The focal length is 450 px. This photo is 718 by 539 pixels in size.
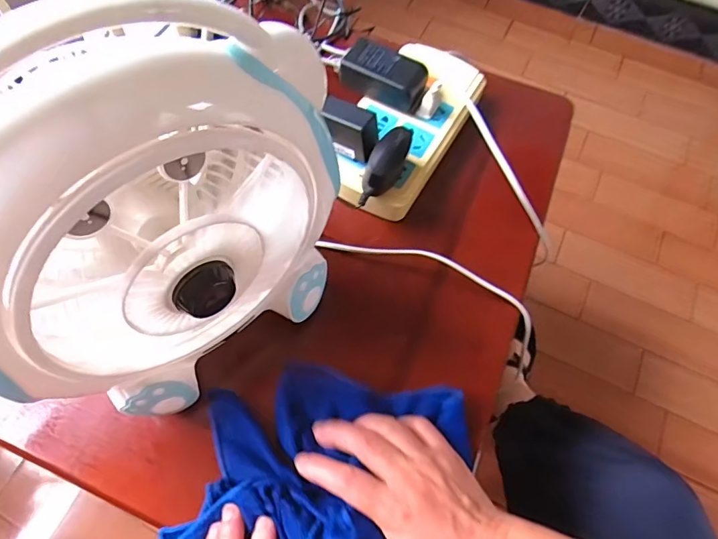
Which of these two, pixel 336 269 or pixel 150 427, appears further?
pixel 336 269

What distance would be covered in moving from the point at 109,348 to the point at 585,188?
111.6 cm

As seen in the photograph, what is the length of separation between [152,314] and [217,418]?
0.141 m

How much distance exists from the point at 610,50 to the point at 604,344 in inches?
32.75

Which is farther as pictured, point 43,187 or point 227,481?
point 227,481

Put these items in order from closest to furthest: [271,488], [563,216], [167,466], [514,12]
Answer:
[271,488], [167,466], [563,216], [514,12]

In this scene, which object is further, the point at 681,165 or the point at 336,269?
the point at 681,165

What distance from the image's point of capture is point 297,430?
355mm

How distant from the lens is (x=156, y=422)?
0.368 meters

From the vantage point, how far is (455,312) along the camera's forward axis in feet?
1.398

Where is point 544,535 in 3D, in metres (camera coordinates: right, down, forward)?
(0.118, 0.171, 0.300)

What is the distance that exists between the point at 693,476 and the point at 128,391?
1.004 m

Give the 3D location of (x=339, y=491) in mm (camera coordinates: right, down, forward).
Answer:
(-14, 153, 312)

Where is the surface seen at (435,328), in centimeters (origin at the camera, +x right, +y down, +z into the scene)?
(7.0, 5.5, 43.0)

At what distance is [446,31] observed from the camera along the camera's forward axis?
1.283 metres

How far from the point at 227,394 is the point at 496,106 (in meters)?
0.432

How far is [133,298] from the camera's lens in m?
0.236

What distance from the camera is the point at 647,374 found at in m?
0.932

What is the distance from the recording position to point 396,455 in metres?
0.324

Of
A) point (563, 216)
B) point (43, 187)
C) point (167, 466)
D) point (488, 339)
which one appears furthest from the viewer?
point (563, 216)

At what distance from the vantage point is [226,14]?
0.678 feet

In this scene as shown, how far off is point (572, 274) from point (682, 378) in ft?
0.927

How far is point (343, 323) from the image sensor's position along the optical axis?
17.63 inches
